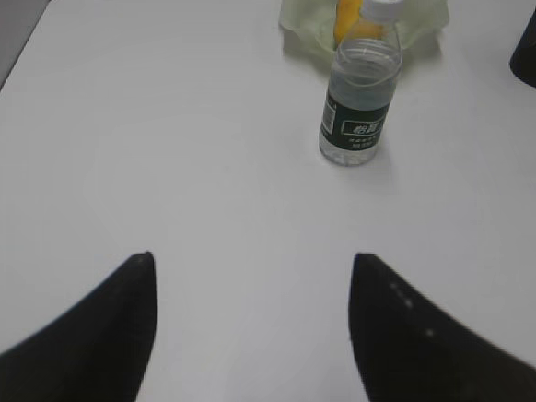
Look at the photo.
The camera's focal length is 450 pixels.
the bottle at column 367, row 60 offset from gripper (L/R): 3.8 inches right
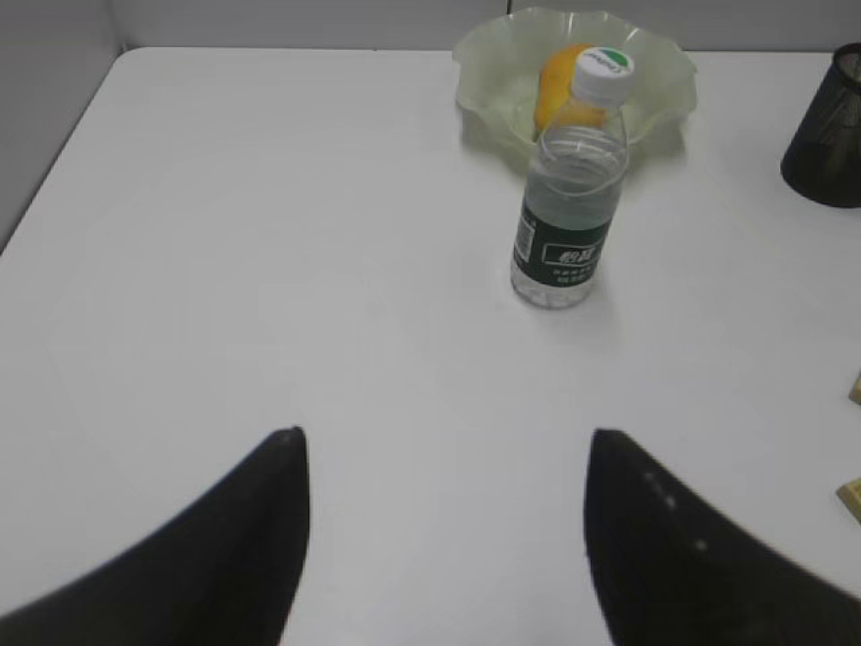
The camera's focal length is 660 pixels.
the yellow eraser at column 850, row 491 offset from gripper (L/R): 8.8 inches right
